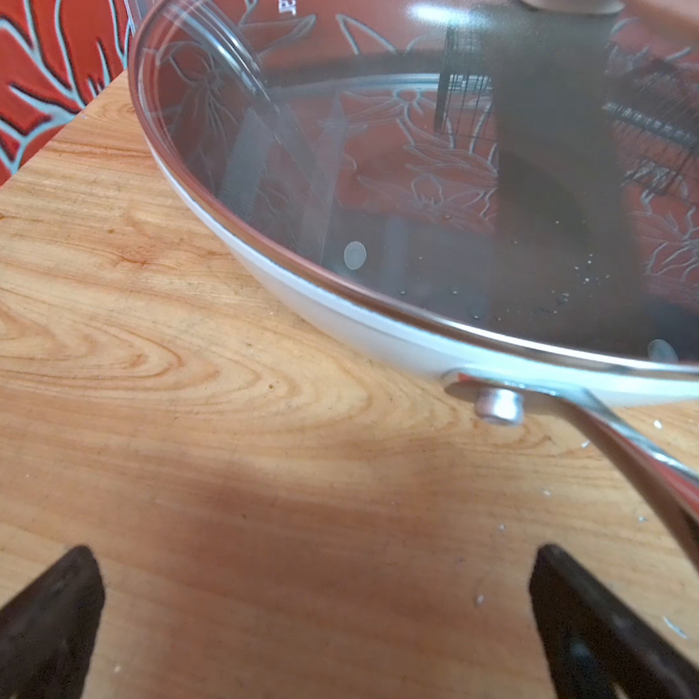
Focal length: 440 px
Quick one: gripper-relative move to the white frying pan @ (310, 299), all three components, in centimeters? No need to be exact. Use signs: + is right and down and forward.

(0, -5, 3)

